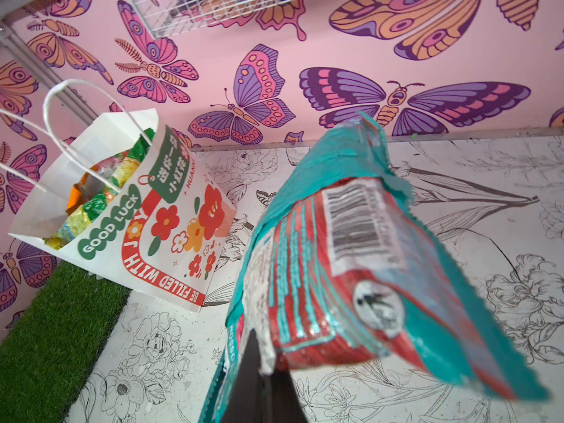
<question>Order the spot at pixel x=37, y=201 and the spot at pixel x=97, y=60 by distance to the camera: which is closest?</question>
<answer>The spot at pixel x=37, y=201</answer>
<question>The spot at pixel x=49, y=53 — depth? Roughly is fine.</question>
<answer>Roughly 51cm</answer>
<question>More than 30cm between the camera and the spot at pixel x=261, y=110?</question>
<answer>Yes</answer>
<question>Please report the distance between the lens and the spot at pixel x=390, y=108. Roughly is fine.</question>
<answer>Roughly 50cm</answer>
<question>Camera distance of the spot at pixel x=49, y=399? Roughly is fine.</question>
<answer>Roughly 41cm</answer>
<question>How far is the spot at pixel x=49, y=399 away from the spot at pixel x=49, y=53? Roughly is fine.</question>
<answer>Roughly 70cm</answer>
